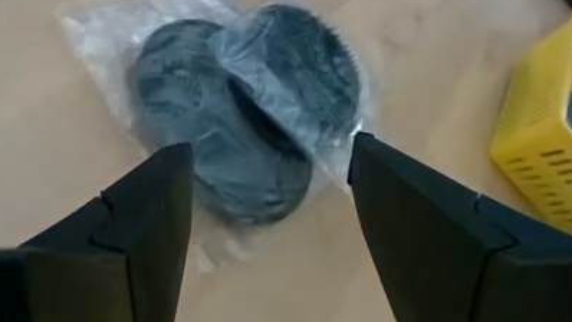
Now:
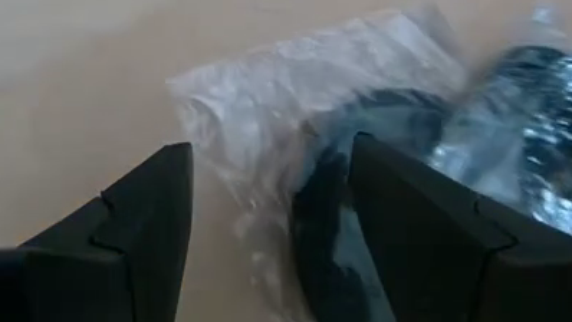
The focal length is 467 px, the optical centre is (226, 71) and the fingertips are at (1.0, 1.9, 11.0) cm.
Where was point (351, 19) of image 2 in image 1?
out of view
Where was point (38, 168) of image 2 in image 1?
out of view
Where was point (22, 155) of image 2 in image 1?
out of view
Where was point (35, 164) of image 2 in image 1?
out of view
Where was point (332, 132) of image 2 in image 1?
[158, 39]
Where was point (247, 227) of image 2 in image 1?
[117, 104]
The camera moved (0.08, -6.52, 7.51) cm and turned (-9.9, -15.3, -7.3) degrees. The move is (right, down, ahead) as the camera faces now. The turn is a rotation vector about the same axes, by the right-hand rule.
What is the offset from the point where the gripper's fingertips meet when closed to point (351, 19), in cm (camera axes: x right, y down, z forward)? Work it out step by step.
In image 1: out of view, so can't triangulate
Depth by eye ≈ 14.3 cm
Right of the camera = (x - centre x) × depth / focal length = (351 - 226) × 14.3 / 467 = 3.8 cm
Down from the camera = (y - centre y) × depth / focal length = (19 - 71) × 14.3 / 467 = -1.6 cm
Offset = (right, down, depth) - fingertips = (3.8, -1.6, 14.3) - (1.0, 1.9, 11.0) = (2.8, -3.5, 3.3) cm
Would the fingertips close on that exact spot? no
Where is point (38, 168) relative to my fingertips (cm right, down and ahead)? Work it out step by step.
In image 1: out of view, so can't triangulate
Depth by eye ≈ 10.6 cm
Right of the camera = (x - centre x) × depth / focal length = (38 - 226) × 10.6 / 467 = -4.3 cm
Down from the camera = (y - centre y) × depth / focal length = (168 - 71) × 10.6 / 467 = 2.2 cm
Offset = (right, down, depth) - fingertips = (-4.3, 2.2, 10.6) - (1.0, 1.9, 11.0) = (-5.3, 0.3, -0.4) cm
Would the fingertips close on that exact spot? no
